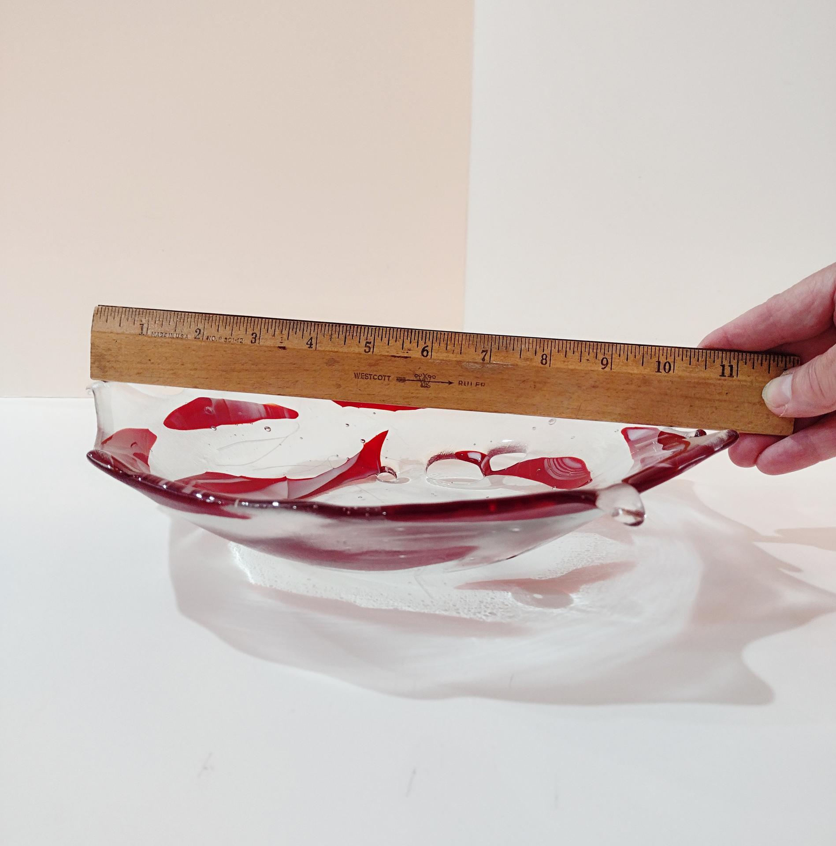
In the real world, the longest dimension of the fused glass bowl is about 274 mm.
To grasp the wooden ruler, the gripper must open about 33 mm.
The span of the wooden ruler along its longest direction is 302 mm.
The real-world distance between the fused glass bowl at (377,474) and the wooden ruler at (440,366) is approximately 66 mm.
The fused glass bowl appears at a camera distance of 551 mm.
